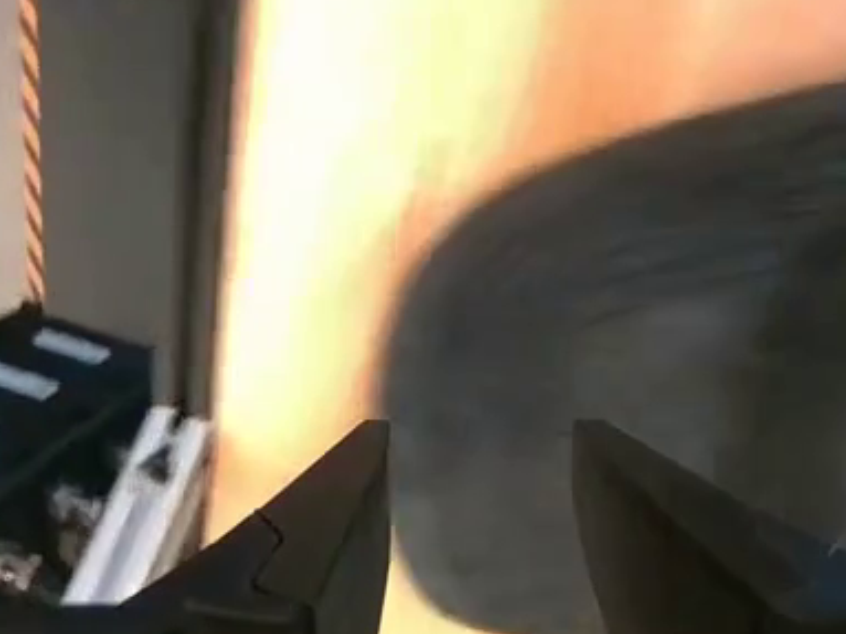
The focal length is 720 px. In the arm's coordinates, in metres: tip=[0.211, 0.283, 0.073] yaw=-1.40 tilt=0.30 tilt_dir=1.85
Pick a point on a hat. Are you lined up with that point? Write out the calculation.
Hat: pixel (785, 319)
Going straight down, the gripper lands at: (562, 305)
Error right in the picture ≈ 0.051 m
Error up in the picture ≈ 0.001 m
Picture right, in the arm's axes = (cos(yaw), sin(yaw)) = (cos(-1.40), sin(-1.40)) = (0.170, -0.985)
Picture up, in the arm's axes = (-sin(yaw), cos(yaw)) = (0.985, 0.170)
Move = error right · picture right + error up · picture up = 0.051 · (0.170, -0.985) + 0.001 · (0.985, 0.170) = (0.010, -0.050) m
Goal = tip + move = (0.211, 0.283) + (0.010, -0.050) = (0.221, 0.233) m
Distance to move = √(0.010² + (-0.050)²) = 0.051 m
Lined up (within 0.02 m)? 0.051 ≥ 0.02, so no
